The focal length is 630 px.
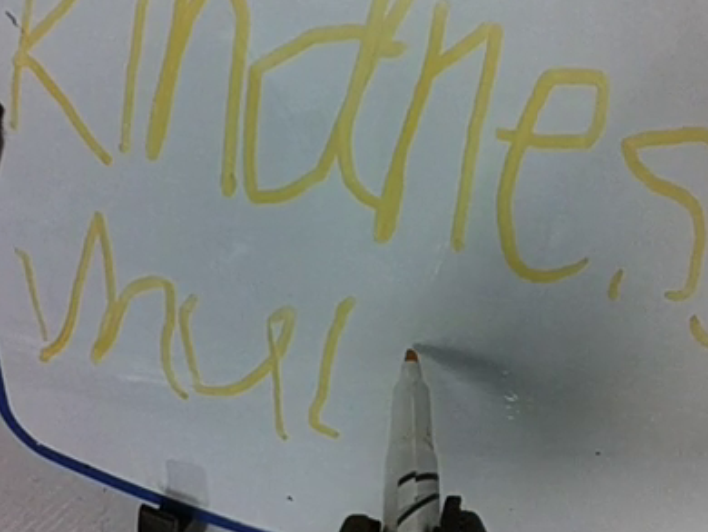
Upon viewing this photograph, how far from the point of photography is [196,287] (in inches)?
5.97

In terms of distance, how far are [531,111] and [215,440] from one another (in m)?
0.128

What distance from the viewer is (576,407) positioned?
0.479 feet

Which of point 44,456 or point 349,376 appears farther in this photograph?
point 44,456

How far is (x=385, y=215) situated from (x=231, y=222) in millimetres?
36

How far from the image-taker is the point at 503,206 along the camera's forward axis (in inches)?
4.93

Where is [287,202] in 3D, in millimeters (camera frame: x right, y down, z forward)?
(-14, -14, 135)

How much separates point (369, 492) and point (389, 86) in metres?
0.117

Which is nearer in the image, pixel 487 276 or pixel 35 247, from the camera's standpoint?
pixel 487 276

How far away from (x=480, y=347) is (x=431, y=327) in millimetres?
12

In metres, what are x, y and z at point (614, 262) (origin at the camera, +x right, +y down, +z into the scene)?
(0.055, 0.000, 0.126)

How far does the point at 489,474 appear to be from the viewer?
0.534ft

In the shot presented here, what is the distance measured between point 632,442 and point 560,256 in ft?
0.196

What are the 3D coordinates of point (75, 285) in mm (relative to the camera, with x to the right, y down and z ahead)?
(-77, 6, 161)

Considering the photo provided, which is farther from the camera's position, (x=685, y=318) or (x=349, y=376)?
(x=349, y=376)

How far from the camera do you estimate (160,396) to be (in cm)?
17.4

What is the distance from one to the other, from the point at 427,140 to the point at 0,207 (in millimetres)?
117

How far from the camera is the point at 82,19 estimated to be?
0.124 meters

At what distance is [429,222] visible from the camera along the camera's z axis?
0.428ft

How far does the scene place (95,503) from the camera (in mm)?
220

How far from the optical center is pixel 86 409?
185 millimetres

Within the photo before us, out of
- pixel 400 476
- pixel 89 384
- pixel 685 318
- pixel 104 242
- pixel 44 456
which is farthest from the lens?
pixel 44 456

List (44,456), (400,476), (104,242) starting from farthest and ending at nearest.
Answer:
(44,456) > (104,242) > (400,476)
